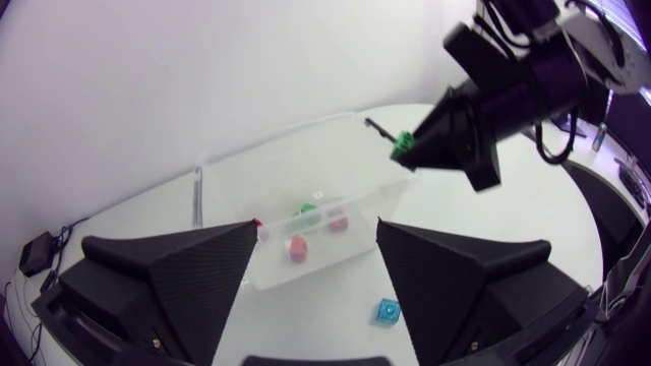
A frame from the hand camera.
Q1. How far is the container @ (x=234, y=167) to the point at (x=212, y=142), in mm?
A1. about 292mm

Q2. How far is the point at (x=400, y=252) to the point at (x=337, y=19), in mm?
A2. about 676mm

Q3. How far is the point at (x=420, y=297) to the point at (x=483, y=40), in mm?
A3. about 165mm

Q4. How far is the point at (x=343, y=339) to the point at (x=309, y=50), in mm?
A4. about 665mm

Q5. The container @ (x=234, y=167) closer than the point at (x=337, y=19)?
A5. yep

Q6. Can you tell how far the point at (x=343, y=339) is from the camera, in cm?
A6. about 25.9cm

